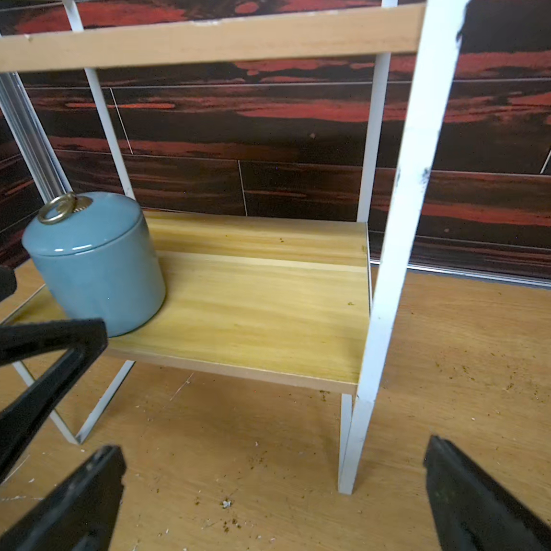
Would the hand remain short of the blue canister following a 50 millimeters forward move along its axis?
yes

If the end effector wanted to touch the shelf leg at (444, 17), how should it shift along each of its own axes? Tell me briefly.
Roughly 51 millimeters to the right, 110 millimeters up and 55 millimeters forward.

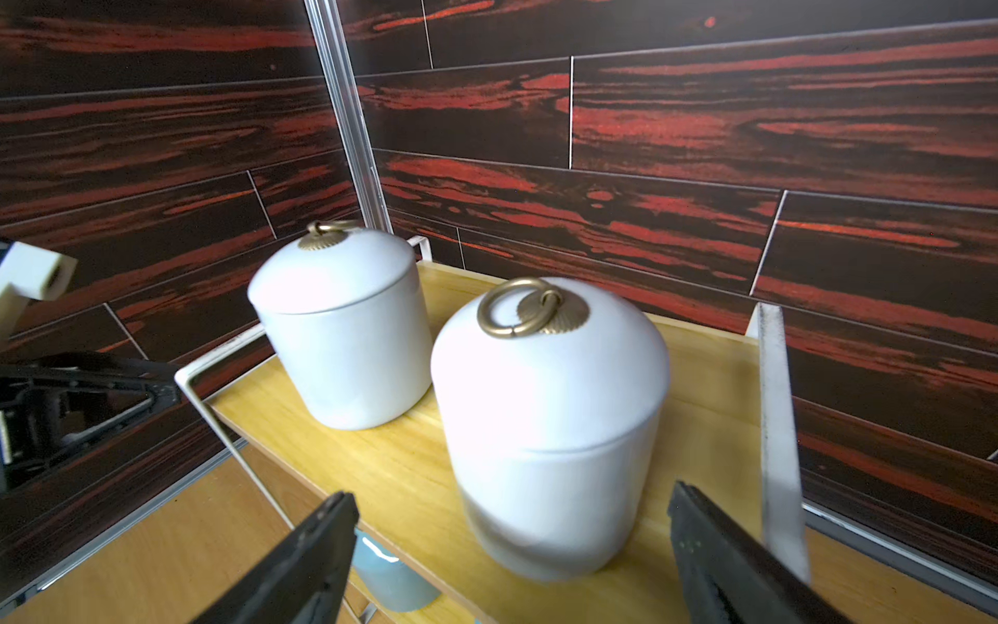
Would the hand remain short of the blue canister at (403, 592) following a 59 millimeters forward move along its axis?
yes

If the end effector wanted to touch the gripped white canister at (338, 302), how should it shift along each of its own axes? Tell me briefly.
Roughly 71 millimeters to the left, 25 millimeters up and 69 millimeters forward.

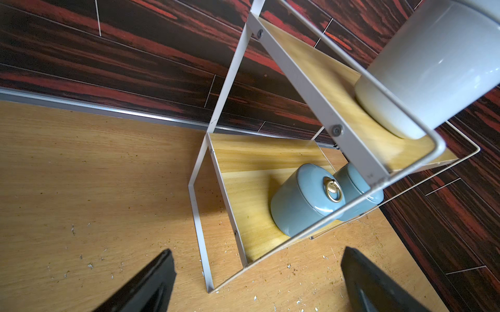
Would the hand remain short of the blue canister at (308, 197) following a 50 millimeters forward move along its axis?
yes

